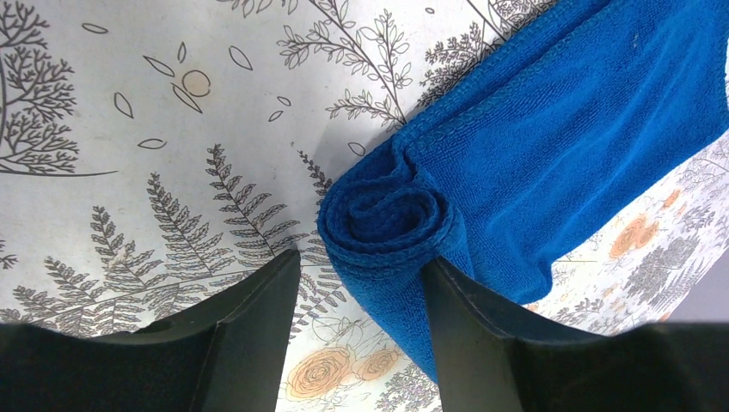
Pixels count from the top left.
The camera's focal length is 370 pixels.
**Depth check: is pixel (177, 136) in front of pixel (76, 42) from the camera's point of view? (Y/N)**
N

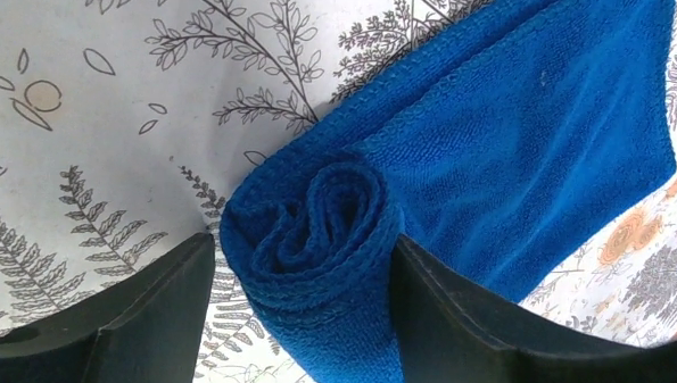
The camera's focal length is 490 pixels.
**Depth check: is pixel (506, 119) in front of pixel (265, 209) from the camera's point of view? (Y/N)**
N

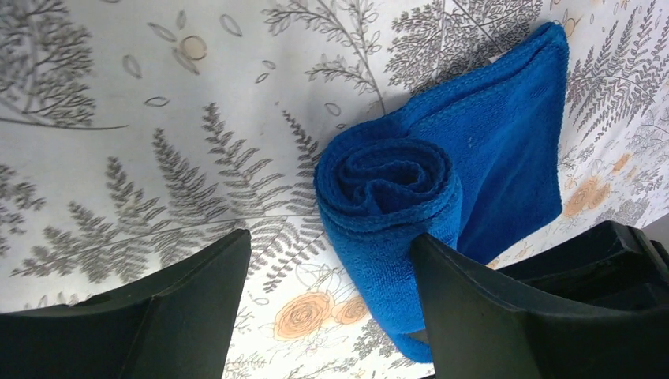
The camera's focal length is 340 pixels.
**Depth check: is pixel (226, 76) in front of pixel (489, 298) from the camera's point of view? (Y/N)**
N

